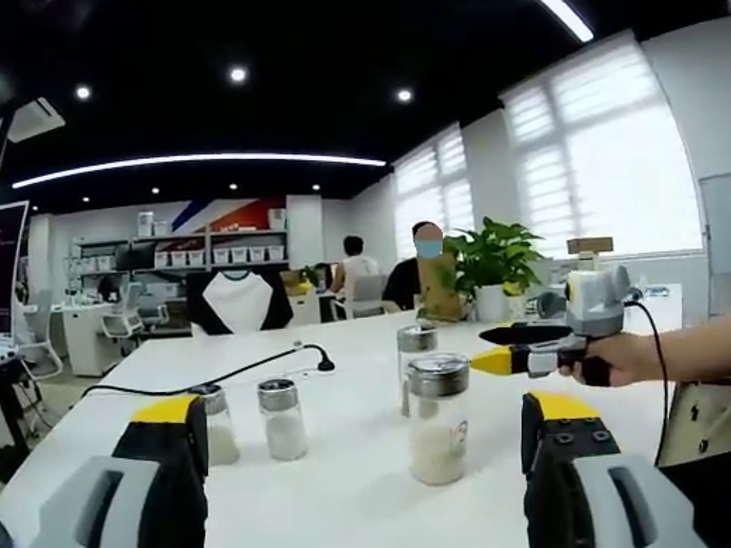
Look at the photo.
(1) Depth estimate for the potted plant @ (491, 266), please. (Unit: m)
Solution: 0.88 m
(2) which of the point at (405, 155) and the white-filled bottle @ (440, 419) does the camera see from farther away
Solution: the point at (405, 155)
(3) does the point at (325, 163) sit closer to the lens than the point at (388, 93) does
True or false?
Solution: false
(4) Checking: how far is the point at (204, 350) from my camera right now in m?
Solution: 0.79 m
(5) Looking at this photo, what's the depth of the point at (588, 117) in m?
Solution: 1.63 m
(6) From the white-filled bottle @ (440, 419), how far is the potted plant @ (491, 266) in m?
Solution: 0.76 m
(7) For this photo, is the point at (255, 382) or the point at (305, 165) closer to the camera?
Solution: the point at (255, 382)
